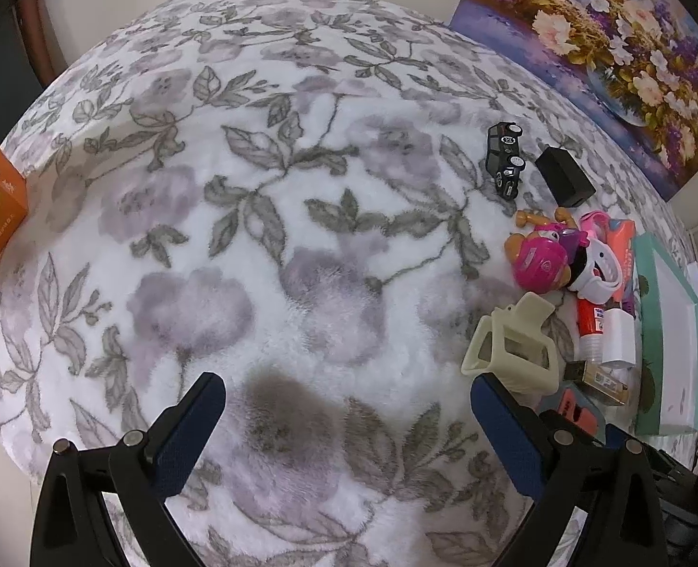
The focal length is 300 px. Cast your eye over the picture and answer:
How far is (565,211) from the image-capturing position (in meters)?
0.17

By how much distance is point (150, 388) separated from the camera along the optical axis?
0.11 metres

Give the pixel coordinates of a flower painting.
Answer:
[612,53]

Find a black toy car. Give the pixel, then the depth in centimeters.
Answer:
[507, 158], 17.1 centimeters

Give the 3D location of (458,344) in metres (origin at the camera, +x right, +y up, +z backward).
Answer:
(0.060, -0.033, -0.151)

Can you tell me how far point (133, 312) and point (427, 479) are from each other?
6.95 inches

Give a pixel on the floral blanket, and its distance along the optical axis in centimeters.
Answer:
[262,259], 14.5 centimeters

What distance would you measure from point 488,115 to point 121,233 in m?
0.30

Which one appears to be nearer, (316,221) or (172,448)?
(172,448)

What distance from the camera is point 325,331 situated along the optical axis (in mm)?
140

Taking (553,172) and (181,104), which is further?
(553,172)

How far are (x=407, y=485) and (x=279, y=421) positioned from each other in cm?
7.3

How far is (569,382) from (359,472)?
0.15 meters

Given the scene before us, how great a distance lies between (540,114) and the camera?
26.2cm

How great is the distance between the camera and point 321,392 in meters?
0.13

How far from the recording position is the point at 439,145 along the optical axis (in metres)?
0.20

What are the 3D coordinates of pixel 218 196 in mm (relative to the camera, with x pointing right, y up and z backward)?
(-75, 50, -152)

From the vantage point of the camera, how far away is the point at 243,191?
15.6cm

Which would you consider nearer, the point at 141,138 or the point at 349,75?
the point at 141,138

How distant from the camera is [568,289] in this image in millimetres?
177
